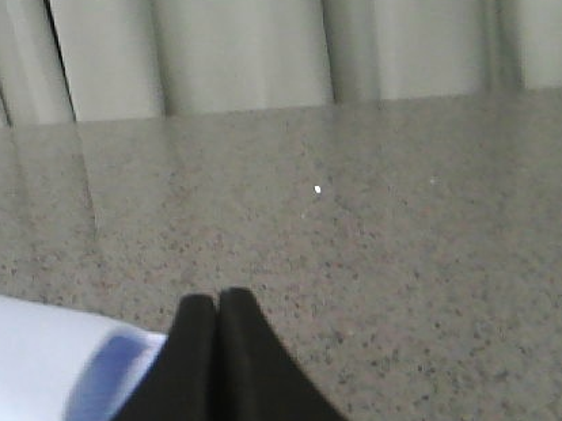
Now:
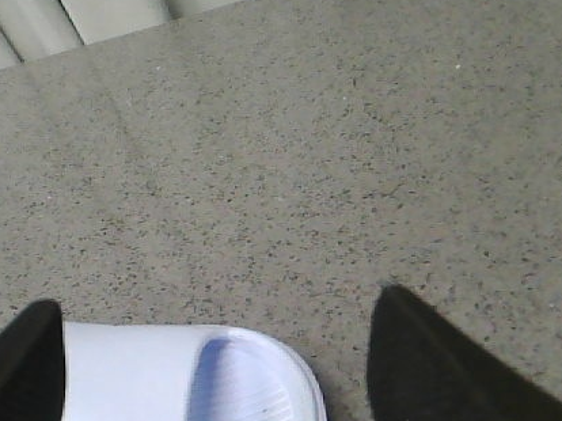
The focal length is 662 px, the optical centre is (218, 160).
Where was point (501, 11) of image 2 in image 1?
[479, 148]
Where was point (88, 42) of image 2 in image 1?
[80, 120]
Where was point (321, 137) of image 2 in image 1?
[285, 214]
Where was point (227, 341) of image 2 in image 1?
[138, 345]
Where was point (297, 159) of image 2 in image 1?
[257, 227]
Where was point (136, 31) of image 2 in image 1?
[129, 119]
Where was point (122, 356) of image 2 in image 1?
[20, 323]
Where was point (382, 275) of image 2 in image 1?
[320, 328]
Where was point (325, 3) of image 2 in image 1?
[314, 122]
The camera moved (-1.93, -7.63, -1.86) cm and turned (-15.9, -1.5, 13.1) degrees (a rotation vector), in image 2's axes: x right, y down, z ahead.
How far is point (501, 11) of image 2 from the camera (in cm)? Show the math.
In image 1: (479, 148)
Lens distortion: small
Corrected for the turn = (479, 148) rotated by (15.9, 1.5, -13.1) degrees = (483, -108)
Disparity in y = -108 - 11 = -119 px
Pixels from centre = -108 - 160 = -268 px
Depth = (focal length * move down - pixels from centre * move ahead) / disparity = (662 * (-7.63) - (-268) * (-1.86)) / (-119) = (-5051.06 - 498.48) / (-119) = -5549.54 / (-119) = 46.6 cm
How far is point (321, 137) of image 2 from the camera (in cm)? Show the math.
In image 1: (285, 214)
Lens distortion: small
Corrected for the turn = (285, 214) rotated by (15.9, 1.5, -13.1) degrees = (293, 11)
Disparity in y = 11 - 137 = -126 px
Pixels from centre = 11 - 160 = -149 px
Depth = (focal length * move down - pixels from centre * move ahead) / disparity = (662 * (-7.63) - (-149) * (-1.86)) / (-126) = (-5051.06 - 277.14) / (-126) = -5328.2 / (-126) = 42.3 cm
